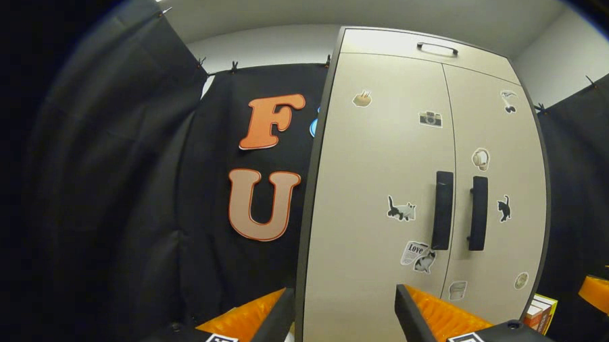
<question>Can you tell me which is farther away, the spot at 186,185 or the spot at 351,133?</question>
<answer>It's the spot at 186,185.</answer>
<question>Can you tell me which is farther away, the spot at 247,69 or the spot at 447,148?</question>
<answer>It's the spot at 247,69.</answer>
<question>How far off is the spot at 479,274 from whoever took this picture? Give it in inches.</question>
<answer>Its depth is about 10.0 inches.</answer>
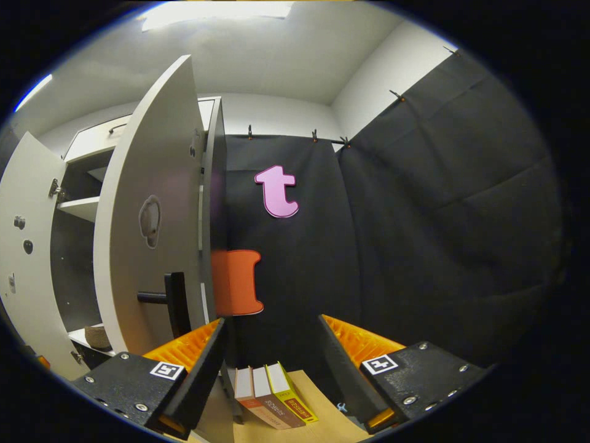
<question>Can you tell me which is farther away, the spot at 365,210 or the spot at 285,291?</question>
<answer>It's the spot at 365,210.</answer>
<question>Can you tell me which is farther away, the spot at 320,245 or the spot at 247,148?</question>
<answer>It's the spot at 247,148.</answer>
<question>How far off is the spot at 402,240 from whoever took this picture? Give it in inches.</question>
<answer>Its depth is about 25.9 inches.</answer>
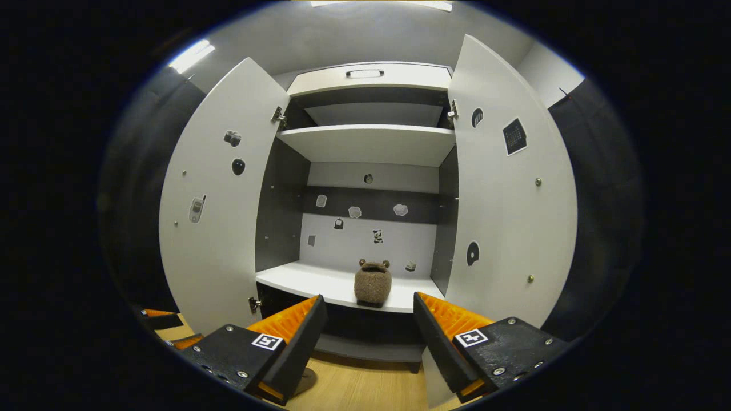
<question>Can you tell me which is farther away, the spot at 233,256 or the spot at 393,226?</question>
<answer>It's the spot at 393,226.</answer>
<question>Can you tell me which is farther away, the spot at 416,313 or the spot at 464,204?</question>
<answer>It's the spot at 464,204.</answer>
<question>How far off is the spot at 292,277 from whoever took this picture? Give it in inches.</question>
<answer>Its depth is about 17.1 inches.</answer>
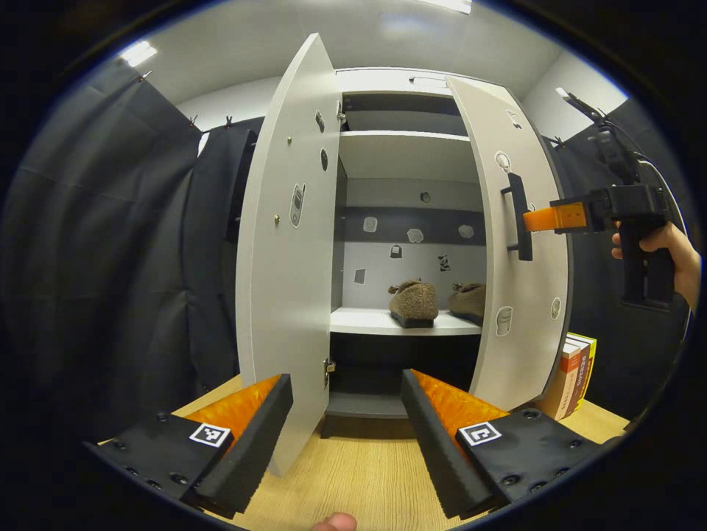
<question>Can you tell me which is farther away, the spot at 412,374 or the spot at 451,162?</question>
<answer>It's the spot at 451,162.</answer>
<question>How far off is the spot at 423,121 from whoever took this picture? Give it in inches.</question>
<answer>Its depth is about 21.9 inches.</answer>
